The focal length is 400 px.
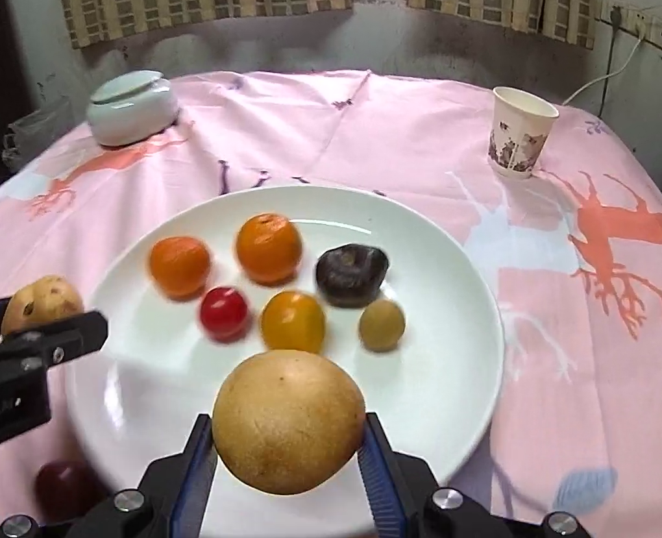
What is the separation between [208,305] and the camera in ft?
0.747

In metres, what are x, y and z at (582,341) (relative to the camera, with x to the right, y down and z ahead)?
(0.175, 0.043, 0.234)

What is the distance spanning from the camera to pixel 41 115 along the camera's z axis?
0.873 m

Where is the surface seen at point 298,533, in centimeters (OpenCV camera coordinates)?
(-1.1, 10.5, 13.4)

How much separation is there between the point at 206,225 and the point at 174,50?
43.62 inches

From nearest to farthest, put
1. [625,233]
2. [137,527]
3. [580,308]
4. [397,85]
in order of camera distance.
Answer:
[137,527] → [580,308] → [625,233] → [397,85]

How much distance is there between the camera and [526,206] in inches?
13.63

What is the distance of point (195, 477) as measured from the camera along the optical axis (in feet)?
0.262

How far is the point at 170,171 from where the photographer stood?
0.418 metres

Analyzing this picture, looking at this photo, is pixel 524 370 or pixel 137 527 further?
pixel 524 370

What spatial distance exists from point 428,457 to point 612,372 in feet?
0.506

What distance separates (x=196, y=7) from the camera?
2.898ft

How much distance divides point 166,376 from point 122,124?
41.3 centimetres

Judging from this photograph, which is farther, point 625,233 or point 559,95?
point 559,95

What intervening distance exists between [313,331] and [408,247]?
4.15 inches

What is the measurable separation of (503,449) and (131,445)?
20.3 cm

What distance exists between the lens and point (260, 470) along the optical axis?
0.098 metres

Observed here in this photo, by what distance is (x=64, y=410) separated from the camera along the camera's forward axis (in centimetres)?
20.3

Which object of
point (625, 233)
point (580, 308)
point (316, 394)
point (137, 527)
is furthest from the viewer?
point (625, 233)

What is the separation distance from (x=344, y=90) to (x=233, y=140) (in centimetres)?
20.3

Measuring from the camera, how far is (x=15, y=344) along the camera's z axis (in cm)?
9.7

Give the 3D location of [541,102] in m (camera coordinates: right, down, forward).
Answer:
(0.232, -0.188, 0.368)

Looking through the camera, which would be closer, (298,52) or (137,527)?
(137,527)
